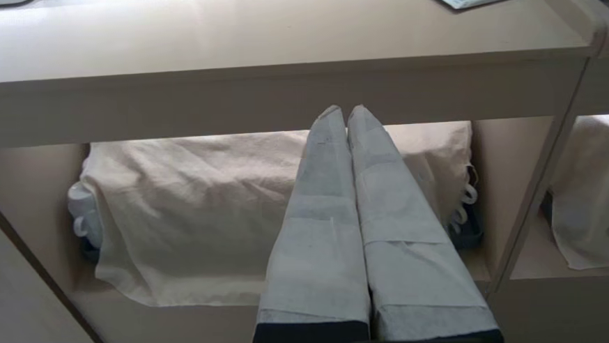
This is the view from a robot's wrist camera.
1. In this picture, how far from the camera is the spot at pixel (162, 66)? Measure in meters.
0.522 m
2. Please give distance of the spot at pixel (544, 213) from the spot at pixel (162, 66). Measure in meters.
0.816 m
3. In three-dimensional space, how far apart are the spot at pixel (470, 23) and the spot at pixel (88, 155)? Measure in meters.
0.773 m
4. At what distance from the camera does the spot at pixel (377, 82) appear? Measure in meters.
0.527 m
5. Farther one, the spot at pixel (581, 54) or the spot at pixel (88, 155)?
The spot at pixel (88, 155)
6. which one is more distant the spot at pixel (544, 213) or the spot at pixel (470, 23)
The spot at pixel (544, 213)
7. How far would I have to move to get from the spot at pixel (581, 54) to the spot at pixel (220, 157) in a straight line? Measure in meters.
0.606 m
